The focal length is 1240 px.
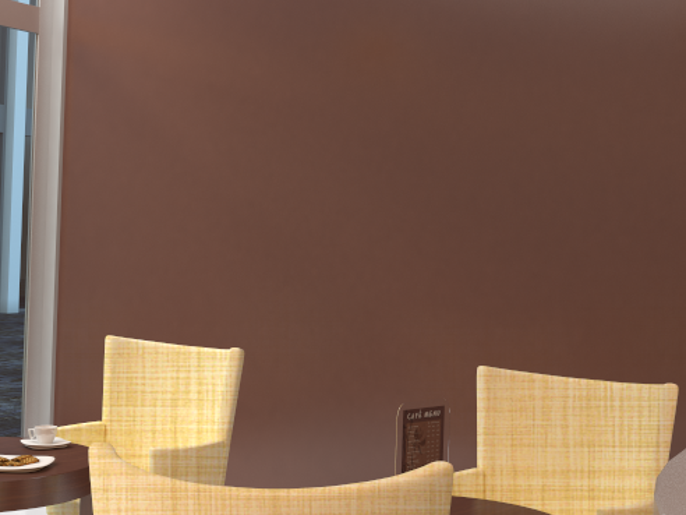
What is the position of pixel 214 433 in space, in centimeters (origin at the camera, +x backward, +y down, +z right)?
(-490, 69, -50)

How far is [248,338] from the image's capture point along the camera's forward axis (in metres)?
6.15

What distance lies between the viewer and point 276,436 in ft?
19.9

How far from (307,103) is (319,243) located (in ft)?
2.22

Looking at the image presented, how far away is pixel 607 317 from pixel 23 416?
11.1 feet

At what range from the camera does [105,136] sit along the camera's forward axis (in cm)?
667

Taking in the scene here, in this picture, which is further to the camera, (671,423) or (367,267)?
(367,267)

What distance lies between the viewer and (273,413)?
6.06 m

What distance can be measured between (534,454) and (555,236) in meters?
1.22

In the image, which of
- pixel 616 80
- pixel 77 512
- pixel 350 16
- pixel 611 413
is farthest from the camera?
pixel 350 16

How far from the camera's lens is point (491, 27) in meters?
5.36

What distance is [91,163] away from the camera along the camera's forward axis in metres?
6.72

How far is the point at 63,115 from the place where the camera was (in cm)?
682

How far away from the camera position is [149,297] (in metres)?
6.49

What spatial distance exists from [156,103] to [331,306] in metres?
1.50

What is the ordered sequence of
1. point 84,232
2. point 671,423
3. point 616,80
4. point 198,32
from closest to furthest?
point 671,423, point 616,80, point 198,32, point 84,232

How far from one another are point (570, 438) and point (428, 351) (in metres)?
1.43

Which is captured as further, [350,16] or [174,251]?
[174,251]

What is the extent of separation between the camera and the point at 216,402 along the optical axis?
492cm

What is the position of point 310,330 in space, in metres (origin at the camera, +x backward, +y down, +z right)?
(-5.94, 0.35, -0.15)

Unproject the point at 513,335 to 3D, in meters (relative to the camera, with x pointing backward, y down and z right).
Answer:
(-5.28, 0.33, 0.73)

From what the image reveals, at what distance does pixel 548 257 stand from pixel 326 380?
1.31m
